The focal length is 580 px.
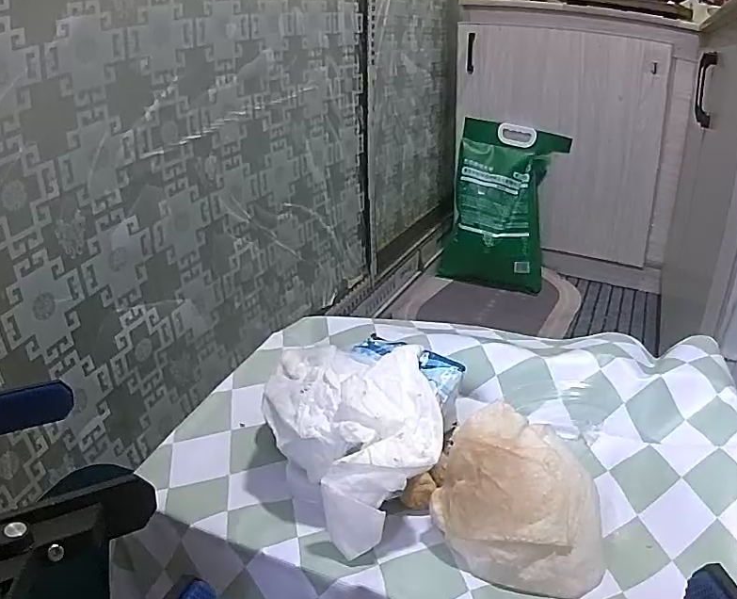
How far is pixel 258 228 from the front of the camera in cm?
85.5

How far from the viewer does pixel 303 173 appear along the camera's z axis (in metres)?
0.942

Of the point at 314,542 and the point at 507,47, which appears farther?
the point at 507,47

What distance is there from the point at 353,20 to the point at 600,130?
2.276 feet

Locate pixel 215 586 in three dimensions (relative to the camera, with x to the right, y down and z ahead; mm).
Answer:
(-71, 121, 225)

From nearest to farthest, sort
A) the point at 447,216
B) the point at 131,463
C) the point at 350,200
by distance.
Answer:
the point at 131,463, the point at 350,200, the point at 447,216

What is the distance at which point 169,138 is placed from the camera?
0.657 meters

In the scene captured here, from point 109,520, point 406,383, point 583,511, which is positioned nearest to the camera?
point 109,520

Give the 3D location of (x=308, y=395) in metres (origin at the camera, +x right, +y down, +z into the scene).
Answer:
(-0.026, 0.040, 0.244)

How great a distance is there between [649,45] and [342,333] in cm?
122.4

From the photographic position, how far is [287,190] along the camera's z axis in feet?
2.984

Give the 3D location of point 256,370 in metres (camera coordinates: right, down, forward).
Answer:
(-0.065, 0.039, 0.329)

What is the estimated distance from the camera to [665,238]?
1.349 m

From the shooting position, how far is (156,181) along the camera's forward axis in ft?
2.142

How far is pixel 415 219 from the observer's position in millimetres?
1464

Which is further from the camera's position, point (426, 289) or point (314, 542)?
point (426, 289)

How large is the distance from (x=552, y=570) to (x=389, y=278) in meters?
1.136

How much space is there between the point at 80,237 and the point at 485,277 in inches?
42.17

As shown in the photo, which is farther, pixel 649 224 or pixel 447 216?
pixel 447 216

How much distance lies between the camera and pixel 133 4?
54.7 cm

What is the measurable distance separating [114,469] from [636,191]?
131.5 cm

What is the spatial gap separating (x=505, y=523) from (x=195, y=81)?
25.78 inches

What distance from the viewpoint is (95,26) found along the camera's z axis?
51.3cm
